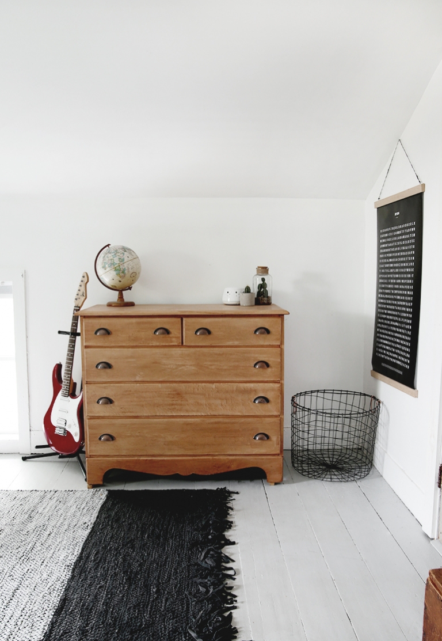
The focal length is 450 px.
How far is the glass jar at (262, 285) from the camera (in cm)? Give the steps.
Opposite edges: (262, 266), (262, 304)
True size: about 23.4 cm
Size in the image = 304 - 266 = 38 px
Depth = focal length * true size / size in the image = 450 * 23.4 / 38 = 277.1 cm
